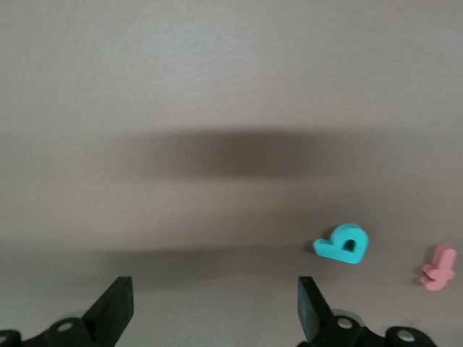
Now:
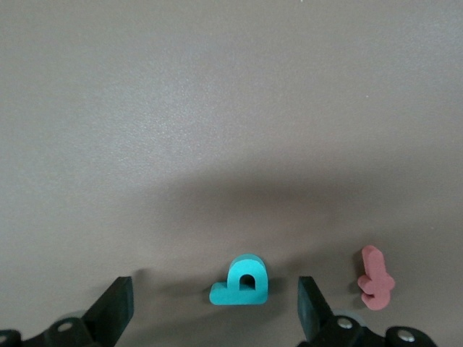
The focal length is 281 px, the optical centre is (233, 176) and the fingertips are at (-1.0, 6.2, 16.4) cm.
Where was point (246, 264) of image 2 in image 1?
[354, 232]
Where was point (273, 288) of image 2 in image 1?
[367, 255]
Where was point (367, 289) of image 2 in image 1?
[432, 274]
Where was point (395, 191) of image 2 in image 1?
out of view
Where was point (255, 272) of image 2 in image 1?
[359, 239]
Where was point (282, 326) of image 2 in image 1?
[351, 285]
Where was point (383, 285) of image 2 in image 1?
[443, 275]
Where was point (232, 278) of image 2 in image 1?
[339, 239]
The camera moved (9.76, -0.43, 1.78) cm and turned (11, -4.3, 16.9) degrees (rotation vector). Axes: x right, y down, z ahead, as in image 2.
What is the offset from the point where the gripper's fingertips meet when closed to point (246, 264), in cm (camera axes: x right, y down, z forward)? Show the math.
Same point in image 1: (354, 232)
Lens distortion: small
With the camera's turn undone = (354, 232) rotated by (-11, 4.3, -16.9) degrees = (407, 248)
Shift in x = 407 - 246 = 161 px
Pixels from centre = 407 - 233 = 174 px
Depth = (focal length * move right - pixels from centre * move ahead) / shift = (281 * 9.76 - 174 * 1.78) / 161 = (2742.56 - 309.72) / 161 = 2432.84 / 161 = 15.1 cm
Right of the camera = (x - centre x) * depth / focal length = (246 - 233) * 15.1 / 281 = 0.7 cm
Down from the camera = (y - centre y) * depth / focal length = (264 - 176) * 15.1 / 281 = 4.7 cm
Offset = (right, down, depth) - fingertips = (0.7, 4.7, 15.1) - (-1.0, 6.2, 16.4) = (1.7, -1.5, -1.3) cm
Between the fingers? maybe
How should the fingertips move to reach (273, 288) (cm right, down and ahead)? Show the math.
Same point in image 1: (367, 255)
Lens distortion: small
With the camera's turn undone = (367, 255) rotated by (-11, 4.3, -16.9) degrees = (431, 269)
Shift in x = 431 - 273 = 158 px
Pixels from centre = 431 - 233 = 198 px
Depth = (focal length * move right - pixels from centre * move ahead) / shift = (281 * 9.76 - 198 * 1.78) / 158 = (2742.56 - 352.44) / 158 = 2390.12 / 158 = 15.1 cm
Right of the camera = (x - centre x) * depth / focal length = (273 - 233) * 15.1 / 281 = 2.1 cm
Down from the camera = (y - centre y) * depth / focal length = (288 - 176) * 15.1 / 281 = 6.0 cm
Offset = (right, down, depth) - fingertips = (2.1, 6.0, 15.1) - (-1.0, 6.2, 16.4) = (3.1, -0.2, -1.3) cm
Between the fingers? maybe
